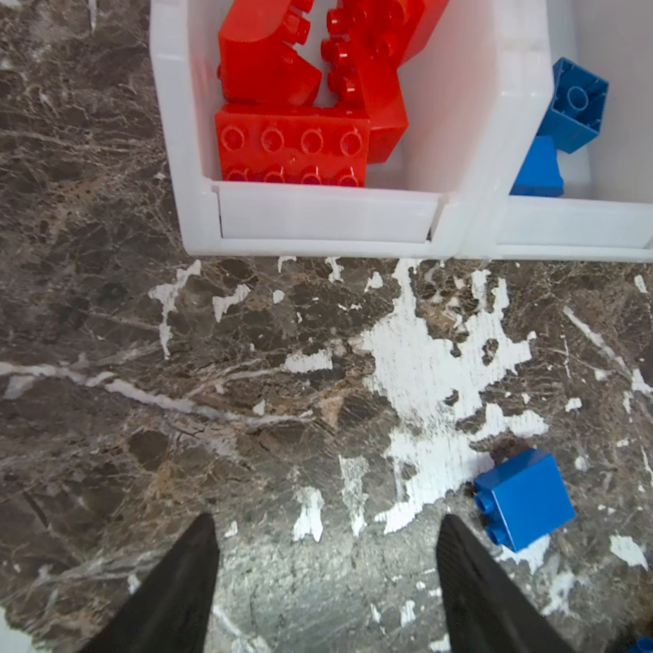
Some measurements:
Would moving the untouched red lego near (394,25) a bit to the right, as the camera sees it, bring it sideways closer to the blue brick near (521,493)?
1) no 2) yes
2) yes
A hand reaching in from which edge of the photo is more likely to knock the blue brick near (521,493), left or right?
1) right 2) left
1) right
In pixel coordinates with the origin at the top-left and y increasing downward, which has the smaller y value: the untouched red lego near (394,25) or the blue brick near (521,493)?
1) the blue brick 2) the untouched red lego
2) the untouched red lego
